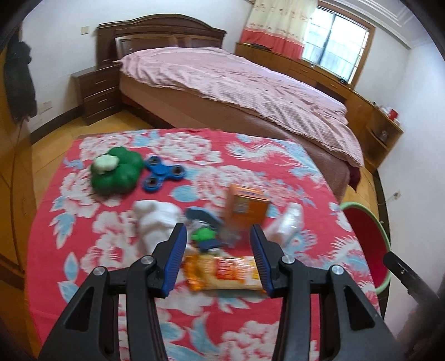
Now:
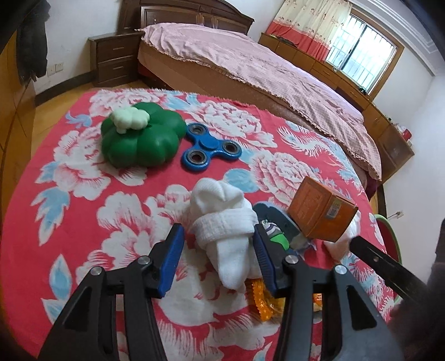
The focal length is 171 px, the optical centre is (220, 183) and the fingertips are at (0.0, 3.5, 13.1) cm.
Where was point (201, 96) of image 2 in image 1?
[162, 130]
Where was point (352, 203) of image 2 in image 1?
[264, 199]
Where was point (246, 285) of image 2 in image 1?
[183, 265]
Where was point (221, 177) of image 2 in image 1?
[168, 194]
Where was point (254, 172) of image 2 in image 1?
[196, 186]
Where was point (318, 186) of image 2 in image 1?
[230, 190]
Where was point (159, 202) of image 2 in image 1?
[128, 215]
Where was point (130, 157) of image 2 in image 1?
[108, 188]
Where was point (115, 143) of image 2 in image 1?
[98, 181]
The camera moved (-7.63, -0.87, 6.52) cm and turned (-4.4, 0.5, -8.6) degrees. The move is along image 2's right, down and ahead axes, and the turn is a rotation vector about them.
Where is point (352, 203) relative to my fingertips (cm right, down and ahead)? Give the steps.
In image 1: (264, 199)
Lens distortion: too large to triangulate
Estimated depth ≈ 12.1 cm
Right of the camera ≈ 12.0 cm
Down from the camera ≈ 1.8 cm
From the fingertips = (right, down, depth) − fingertips = (12.0, 1.8, 12.1) − (0.0, 3.5, 13.1) = (12.0, -1.7, -1.0) cm
Between the fingers? no
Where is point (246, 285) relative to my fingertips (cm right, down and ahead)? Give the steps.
In image 1: (183, 265)
Lens distortion: too large to triangulate
Estimated depth ≈ 11.8 cm
Right of the camera ≈ 2.0 cm
Down from the camera ≈ 8.1 cm
From the fingertips = (right, down, depth) − fingertips = (2.0, 8.1, 11.8) − (0.0, 3.5, 13.1) = (2.0, 4.6, -1.3) cm
Between the fingers? no
